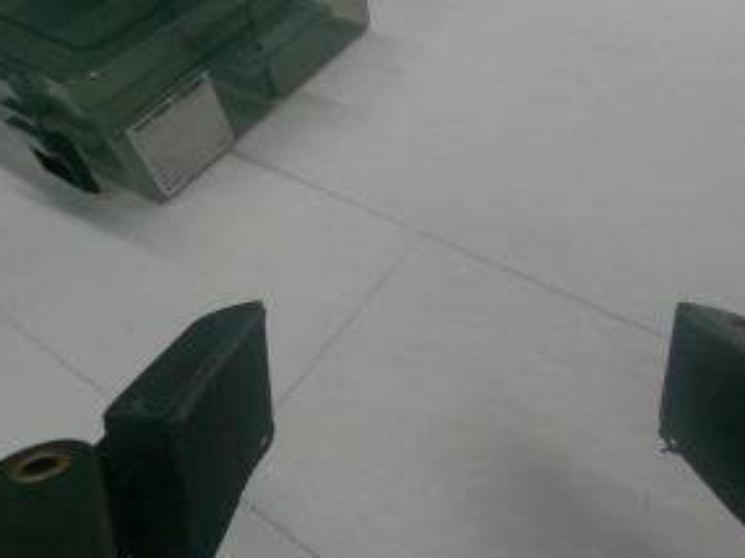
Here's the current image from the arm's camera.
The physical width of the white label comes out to 3.2 centimetres.
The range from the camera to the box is 17.0 centimetres.
